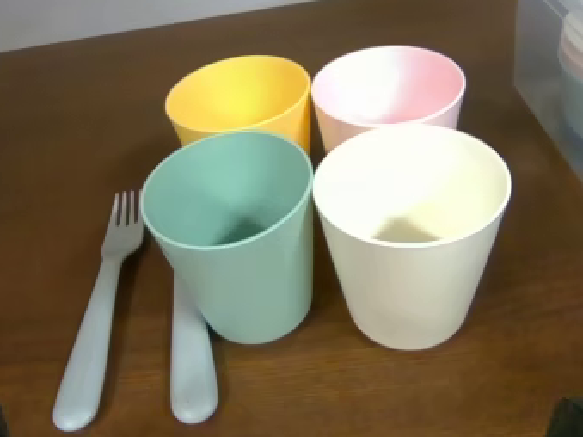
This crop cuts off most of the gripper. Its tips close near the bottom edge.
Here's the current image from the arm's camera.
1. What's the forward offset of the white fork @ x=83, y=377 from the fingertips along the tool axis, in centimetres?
14.2 centimetres.
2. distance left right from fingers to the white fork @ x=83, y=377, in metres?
Left 0.098 metres.
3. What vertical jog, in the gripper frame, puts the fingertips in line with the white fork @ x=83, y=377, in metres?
Down 0.111 metres.
